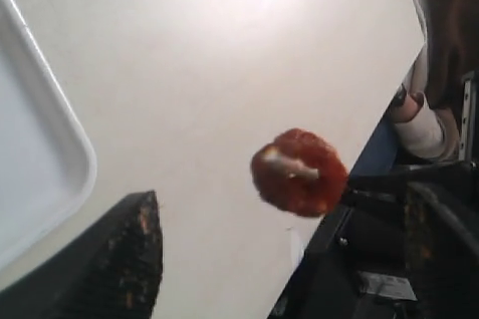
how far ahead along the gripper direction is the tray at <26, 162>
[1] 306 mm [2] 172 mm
2
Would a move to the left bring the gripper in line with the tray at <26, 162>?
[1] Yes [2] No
1
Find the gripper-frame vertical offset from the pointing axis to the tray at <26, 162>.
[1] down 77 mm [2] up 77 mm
1
